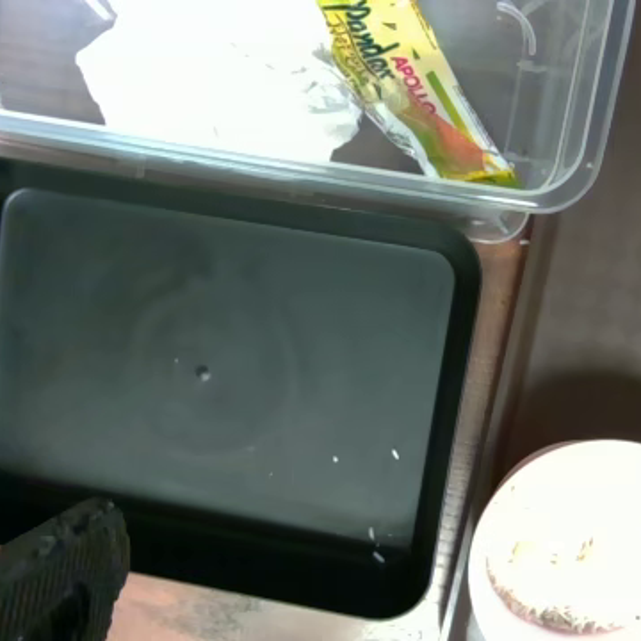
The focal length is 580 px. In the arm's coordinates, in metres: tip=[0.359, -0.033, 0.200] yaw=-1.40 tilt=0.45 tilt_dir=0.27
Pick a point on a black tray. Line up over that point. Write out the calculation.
Black tray: at (187, 349)
Where the gripper would land: (400, 382)
Gap right in the picture ≈ -0.114 m
Gap up in the picture ≈ 0.016 m
Picture right, in the arm's axes = (cos(yaw), sin(yaw)) = (cos(-1.40), sin(-1.40)) = (0.170, -0.985)
Picture up, in the arm's axes = (-sin(yaw), cos(yaw)) = (0.985, 0.170)
Move = gap right × picture right + gap up × picture up = -0.114 × (0.170, -0.985) + 0.016 × (0.985, 0.170) = (-0.004, 0.115) m
New position = tip + move = (0.359, -0.033) + (-0.004, 0.115) = (0.355, 0.082) m
Length of the move = √((-0.004)² + 0.115²) = 0.115 m
Lined up before moving (within 0.02 m)? 0.115 ≥ 0.02, so no
